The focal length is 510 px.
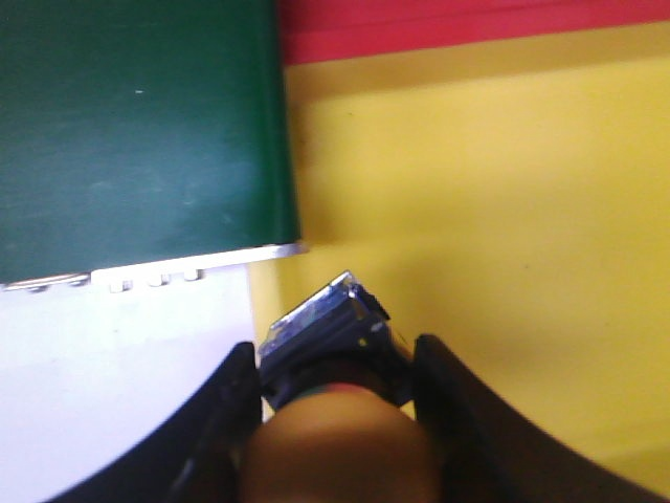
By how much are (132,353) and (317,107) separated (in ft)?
0.519

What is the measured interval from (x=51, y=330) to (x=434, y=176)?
212 millimetres

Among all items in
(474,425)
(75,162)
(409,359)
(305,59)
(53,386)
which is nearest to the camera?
(474,425)

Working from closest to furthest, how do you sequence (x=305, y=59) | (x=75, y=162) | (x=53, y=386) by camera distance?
(x=75, y=162), (x=305, y=59), (x=53, y=386)

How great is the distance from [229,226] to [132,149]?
47 mm

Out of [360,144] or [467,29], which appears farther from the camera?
[360,144]

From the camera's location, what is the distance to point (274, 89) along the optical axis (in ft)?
0.669

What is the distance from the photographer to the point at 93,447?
0.264 metres

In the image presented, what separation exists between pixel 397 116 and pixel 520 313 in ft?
0.406

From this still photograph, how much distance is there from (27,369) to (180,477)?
9.45 inches

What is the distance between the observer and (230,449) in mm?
84

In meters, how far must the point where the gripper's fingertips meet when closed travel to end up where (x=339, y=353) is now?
0.006

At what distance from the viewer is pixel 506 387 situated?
277mm

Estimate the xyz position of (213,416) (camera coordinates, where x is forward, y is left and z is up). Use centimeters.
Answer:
(8.2, 1.9, -2.8)

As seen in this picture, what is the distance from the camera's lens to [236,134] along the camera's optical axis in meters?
0.201

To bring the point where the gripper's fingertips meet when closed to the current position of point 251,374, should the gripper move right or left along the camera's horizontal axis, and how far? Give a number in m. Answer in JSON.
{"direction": "left", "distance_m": 0.018}

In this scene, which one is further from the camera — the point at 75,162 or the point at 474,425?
the point at 75,162

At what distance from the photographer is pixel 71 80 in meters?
0.196

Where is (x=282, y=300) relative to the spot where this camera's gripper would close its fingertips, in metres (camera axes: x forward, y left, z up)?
(0.127, 0.026, 0.003)

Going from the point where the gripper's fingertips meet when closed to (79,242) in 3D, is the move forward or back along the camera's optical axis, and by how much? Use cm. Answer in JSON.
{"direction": "forward", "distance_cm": 8.0}

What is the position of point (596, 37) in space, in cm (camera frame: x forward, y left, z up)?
(25.4, -12.9, 9.9)

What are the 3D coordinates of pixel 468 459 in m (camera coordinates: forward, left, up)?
(0.076, -0.020, -0.032)

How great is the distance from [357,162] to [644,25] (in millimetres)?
153

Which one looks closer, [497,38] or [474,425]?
[474,425]

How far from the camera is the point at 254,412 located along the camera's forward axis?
101 mm

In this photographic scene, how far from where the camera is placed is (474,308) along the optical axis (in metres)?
0.276

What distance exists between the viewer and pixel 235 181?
20.1 centimetres
